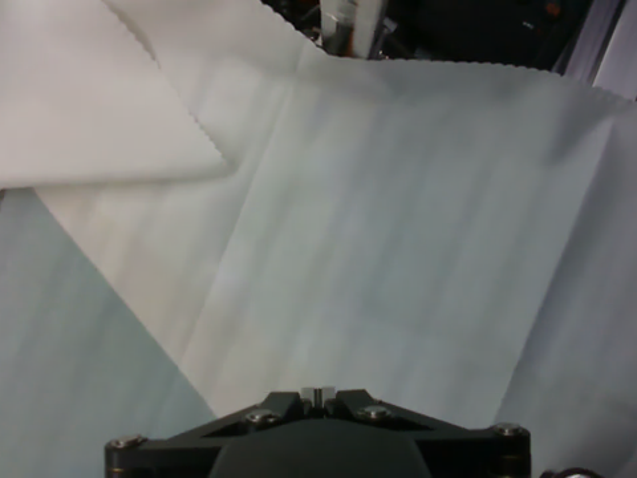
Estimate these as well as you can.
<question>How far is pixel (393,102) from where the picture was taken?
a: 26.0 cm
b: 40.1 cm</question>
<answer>b</answer>
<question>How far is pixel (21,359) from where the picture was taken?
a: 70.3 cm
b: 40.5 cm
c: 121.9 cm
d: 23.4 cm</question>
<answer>b</answer>
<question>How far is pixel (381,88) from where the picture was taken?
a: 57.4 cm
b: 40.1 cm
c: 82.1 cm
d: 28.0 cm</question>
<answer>b</answer>
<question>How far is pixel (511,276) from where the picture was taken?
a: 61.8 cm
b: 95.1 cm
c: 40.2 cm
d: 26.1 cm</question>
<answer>c</answer>
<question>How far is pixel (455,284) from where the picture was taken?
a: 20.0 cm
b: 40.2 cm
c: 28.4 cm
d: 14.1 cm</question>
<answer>b</answer>
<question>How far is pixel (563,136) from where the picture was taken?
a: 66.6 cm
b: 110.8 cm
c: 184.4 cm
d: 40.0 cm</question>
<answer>d</answer>
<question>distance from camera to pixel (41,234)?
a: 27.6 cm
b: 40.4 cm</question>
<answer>b</answer>
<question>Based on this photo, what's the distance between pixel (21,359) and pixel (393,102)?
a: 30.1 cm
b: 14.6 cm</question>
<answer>a</answer>
